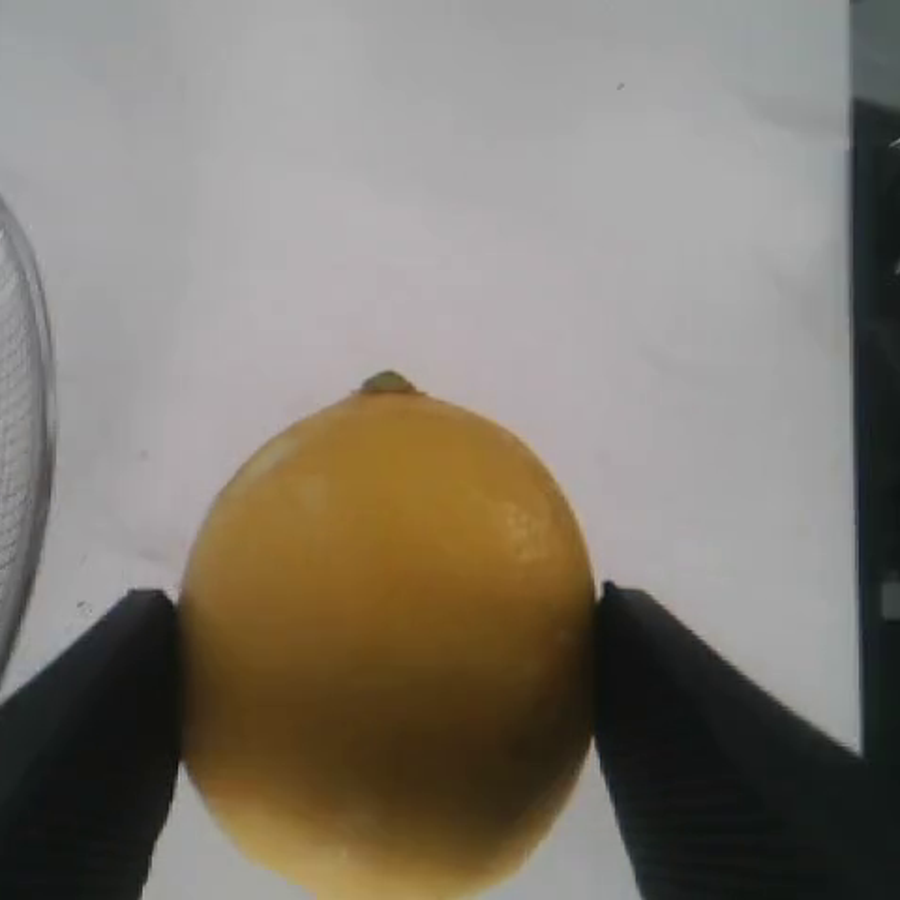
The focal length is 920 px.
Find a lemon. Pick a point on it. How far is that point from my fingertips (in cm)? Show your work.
Where the fingertips would meet: pixel (387, 654), depth ≈ 12.0 cm
Lemon: pixel (387, 591), depth ≈ 9.8 cm
Forward = object depth - fingertip depth = 9.8 - 12.0 = -2.2 cm
Right of the fingertips ≈ 0.0 cm
Down from the fingertips ≈ -1.2 cm
Distance = √(forward² + right² + down²) = √((-2.2)² + 0.0² + (-1.2)²) = 2.5 cm
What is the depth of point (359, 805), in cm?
9.8
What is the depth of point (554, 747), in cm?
10.4
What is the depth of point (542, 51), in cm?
48.4
